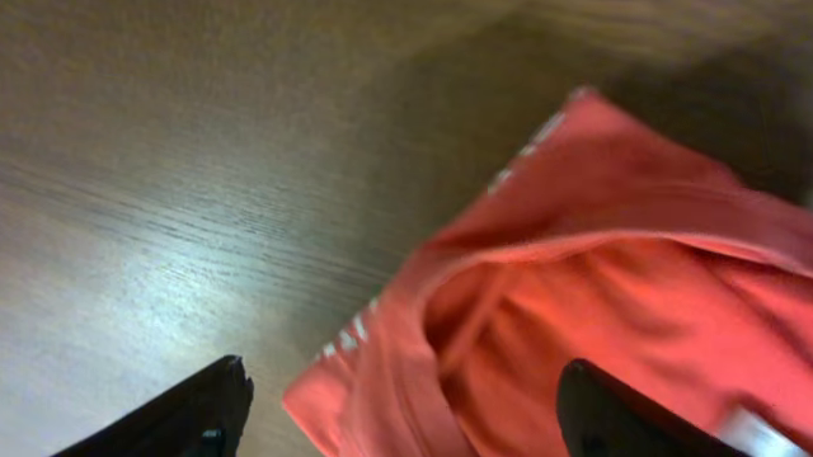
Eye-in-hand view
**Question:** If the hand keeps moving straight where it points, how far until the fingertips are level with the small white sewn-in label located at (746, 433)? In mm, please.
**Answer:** 25 millimeters from the fingertips.

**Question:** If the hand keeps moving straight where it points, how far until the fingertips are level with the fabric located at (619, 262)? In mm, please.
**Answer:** 47 millimeters from the fingertips.

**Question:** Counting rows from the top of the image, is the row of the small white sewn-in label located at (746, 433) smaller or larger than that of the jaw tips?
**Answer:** The row number is larger for the small white sewn-in label located at (746, 433).

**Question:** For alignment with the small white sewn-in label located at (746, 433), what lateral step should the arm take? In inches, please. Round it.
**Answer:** Maybe 5 inches to the right.

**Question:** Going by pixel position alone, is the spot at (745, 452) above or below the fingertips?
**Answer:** The spot at (745, 452) appears below the fingertips in the photo.

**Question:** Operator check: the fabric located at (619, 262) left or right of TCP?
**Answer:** Right, that's it.

